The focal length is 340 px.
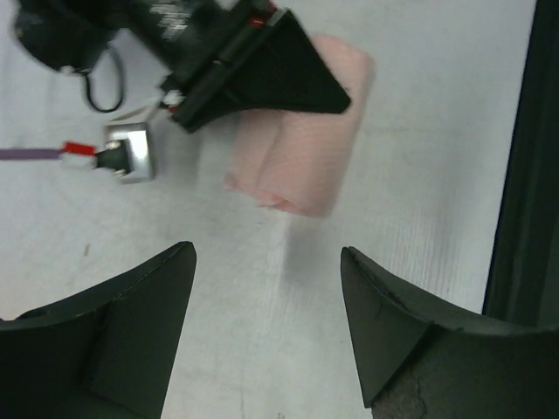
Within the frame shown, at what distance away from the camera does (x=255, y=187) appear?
298 millimetres

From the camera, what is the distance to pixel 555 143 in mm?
260

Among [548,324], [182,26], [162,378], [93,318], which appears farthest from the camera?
[548,324]

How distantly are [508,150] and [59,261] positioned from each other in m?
0.41

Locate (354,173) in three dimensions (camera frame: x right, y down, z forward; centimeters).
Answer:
(6.3, -3.3, 28.5)

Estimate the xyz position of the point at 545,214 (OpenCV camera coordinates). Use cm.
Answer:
(20.5, 0.1, 25.9)

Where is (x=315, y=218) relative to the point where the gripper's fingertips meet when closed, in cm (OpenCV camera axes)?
(3.7, -1.3, 13.9)

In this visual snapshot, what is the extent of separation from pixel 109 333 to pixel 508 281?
286 mm

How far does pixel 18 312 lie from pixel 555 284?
474 mm

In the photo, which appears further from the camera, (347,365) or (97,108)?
(97,108)

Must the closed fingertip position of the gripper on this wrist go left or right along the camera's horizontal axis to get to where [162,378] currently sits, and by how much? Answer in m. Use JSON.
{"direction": "left", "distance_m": 0.033}

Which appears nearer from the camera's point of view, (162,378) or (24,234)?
(162,378)

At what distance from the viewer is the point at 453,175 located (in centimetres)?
27.2

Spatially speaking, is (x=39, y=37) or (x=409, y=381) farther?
(x=39, y=37)

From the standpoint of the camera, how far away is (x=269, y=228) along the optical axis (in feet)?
0.97

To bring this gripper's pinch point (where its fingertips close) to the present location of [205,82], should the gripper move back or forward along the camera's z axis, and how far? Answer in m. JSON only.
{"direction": "forward", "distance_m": 0.064}

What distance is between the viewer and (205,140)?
0.31m

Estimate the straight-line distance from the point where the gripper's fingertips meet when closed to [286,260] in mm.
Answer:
145

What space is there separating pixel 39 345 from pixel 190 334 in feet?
0.87

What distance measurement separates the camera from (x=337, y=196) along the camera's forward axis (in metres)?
0.29

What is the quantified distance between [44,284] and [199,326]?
6.41 inches

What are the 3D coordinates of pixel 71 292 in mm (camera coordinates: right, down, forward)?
(-198, 76, 325)

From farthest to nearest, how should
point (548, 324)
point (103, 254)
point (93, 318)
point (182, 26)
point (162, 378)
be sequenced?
point (103, 254) > point (548, 324) > point (182, 26) > point (162, 378) > point (93, 318)

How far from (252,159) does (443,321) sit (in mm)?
245

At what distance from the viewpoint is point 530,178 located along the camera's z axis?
0.26 metres

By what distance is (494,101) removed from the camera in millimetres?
268

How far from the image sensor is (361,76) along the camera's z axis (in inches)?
10.59
